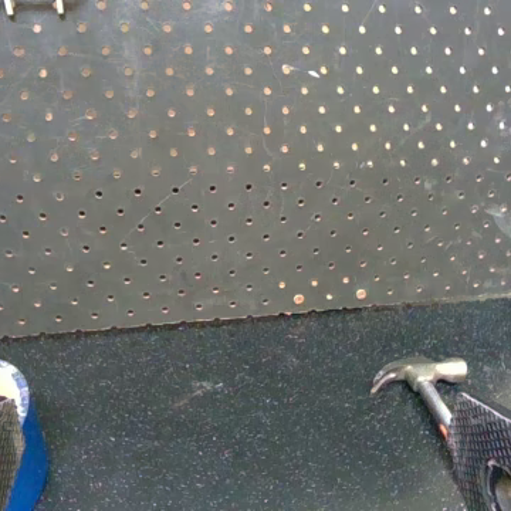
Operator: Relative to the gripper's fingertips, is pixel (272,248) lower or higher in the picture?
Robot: Higher.
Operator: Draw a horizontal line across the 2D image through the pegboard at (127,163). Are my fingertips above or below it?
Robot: Below.
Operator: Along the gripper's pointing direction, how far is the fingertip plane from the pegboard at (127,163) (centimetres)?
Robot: ~22.6 centimetres.
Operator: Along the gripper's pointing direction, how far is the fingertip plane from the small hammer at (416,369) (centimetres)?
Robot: ~15.9 centimetres.
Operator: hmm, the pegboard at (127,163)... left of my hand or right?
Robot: Left.
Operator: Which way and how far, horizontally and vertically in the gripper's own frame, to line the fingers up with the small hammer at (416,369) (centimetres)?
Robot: 11.4 centimetres to the right, 13.1 centimetres down.
